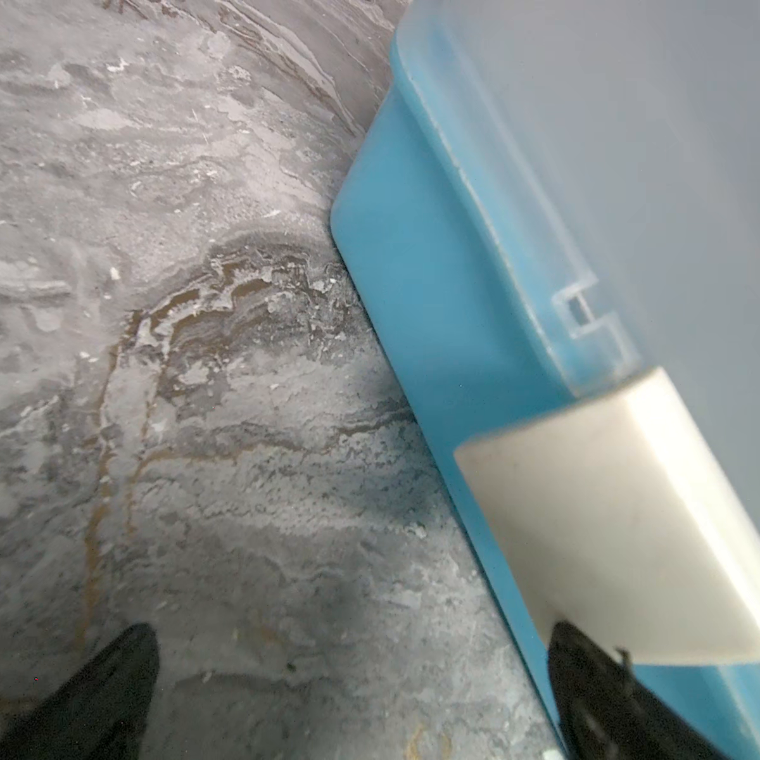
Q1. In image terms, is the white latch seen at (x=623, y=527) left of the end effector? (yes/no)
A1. No.

